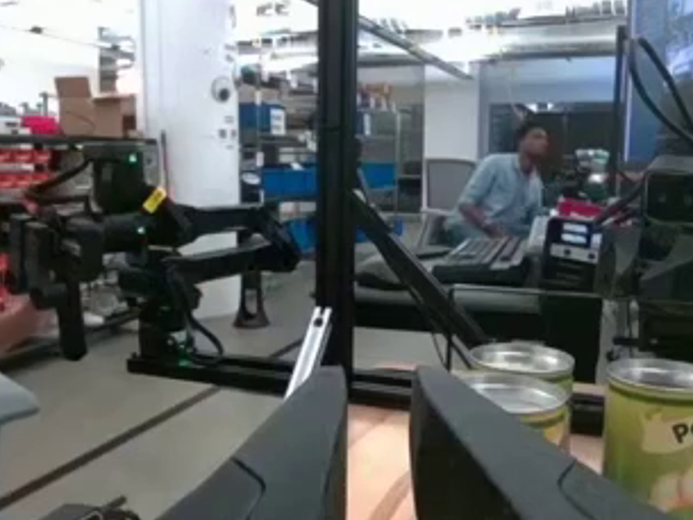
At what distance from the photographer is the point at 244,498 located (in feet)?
0.22

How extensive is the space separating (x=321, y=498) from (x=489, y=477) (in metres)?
0.02

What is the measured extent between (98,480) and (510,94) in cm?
420.3

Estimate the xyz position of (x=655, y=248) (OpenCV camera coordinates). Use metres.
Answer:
(0.237, -0.008, 0.582)

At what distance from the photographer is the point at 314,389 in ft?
0.31

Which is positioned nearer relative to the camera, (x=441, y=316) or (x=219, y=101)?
(x=441, y=316)

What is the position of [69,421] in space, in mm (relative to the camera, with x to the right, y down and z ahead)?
(-1185, 689, 3097)

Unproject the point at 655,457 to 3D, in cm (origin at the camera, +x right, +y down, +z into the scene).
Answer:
(18.1, 11.6, 44.0)

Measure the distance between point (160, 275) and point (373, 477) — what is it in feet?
1.37

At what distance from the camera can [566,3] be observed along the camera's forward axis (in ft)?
17.94

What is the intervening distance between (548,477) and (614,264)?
549 mm

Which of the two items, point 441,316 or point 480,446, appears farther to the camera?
point 441,316

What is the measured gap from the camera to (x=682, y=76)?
1.28 m

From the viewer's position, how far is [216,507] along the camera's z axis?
0.07 m

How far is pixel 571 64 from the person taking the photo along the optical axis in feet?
18.16

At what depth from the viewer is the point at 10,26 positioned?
4.72 meters

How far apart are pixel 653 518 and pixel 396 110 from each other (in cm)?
560.2

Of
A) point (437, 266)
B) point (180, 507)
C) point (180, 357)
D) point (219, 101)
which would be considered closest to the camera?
point (180, 507)

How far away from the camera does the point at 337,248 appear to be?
83.4 centimetres

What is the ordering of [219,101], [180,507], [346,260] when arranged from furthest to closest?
1. [219,101]
2. [346,260]
3. [180,507]

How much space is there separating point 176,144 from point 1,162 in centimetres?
139.8

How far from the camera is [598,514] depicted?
6.5cm

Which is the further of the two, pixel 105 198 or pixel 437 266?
pixel 437 266
